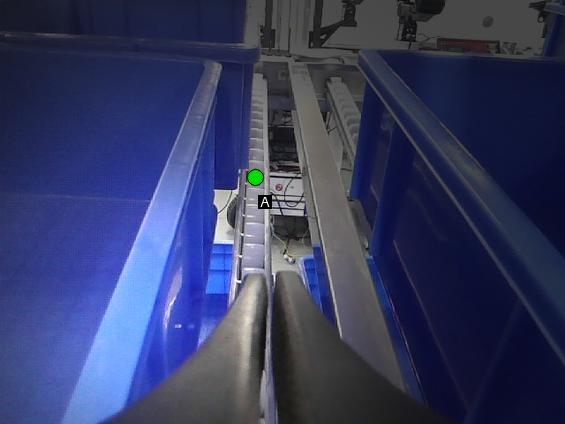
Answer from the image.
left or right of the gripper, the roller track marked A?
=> left
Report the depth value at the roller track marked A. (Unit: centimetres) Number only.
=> 56.3
